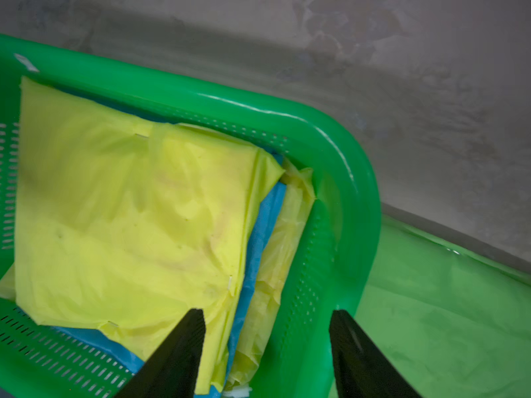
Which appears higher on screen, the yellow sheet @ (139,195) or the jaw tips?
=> The yellow sheet @ (139,195).
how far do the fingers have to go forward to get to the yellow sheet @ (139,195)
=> 9.2 cm.
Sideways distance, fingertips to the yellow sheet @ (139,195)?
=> Left: 10.0 cm.
